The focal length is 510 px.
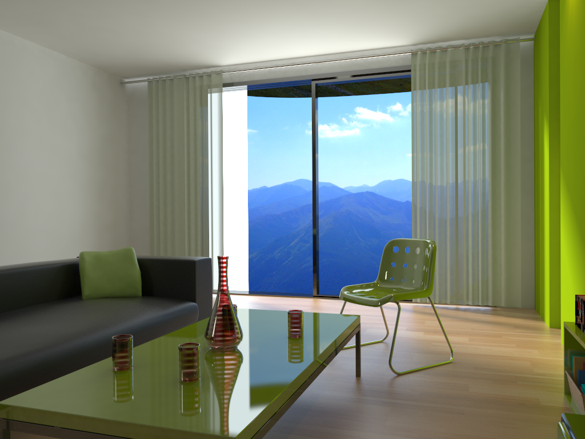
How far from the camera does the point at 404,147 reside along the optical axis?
449 inches

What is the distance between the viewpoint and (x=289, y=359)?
2.01 meters

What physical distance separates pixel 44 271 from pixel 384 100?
31.4 ft

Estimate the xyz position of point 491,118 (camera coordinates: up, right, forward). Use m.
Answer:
(0.98, 1.92, 4.91)

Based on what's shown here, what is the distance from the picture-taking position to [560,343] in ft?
11.7

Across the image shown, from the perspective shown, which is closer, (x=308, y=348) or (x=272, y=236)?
(x=308, y=348)

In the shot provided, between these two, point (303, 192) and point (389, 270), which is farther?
point (303, 192)

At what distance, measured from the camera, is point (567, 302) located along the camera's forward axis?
134 inches

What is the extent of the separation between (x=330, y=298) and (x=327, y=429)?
3.40m

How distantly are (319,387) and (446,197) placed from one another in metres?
2.97

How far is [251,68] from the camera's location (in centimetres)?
570

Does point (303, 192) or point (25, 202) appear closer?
point (25, 202)

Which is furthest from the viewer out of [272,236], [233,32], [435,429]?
[272,236]

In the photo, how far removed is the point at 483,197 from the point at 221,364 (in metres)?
3.76

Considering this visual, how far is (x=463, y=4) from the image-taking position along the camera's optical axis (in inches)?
163

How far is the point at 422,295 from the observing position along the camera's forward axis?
3109mm

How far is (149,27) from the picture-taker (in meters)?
4.59

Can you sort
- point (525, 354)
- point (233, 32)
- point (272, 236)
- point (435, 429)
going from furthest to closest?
point (272, 236)
point (233, 32)
point (525, 354)
point (435, 429)

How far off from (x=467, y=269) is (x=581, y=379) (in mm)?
2672

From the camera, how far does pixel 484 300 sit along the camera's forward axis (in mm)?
4956

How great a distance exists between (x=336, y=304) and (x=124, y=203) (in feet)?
9.72

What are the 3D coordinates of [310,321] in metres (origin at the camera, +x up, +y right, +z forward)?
(-0.55, 0.10, 2.73)

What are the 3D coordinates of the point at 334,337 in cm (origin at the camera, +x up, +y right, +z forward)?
(-55, 20, 237)
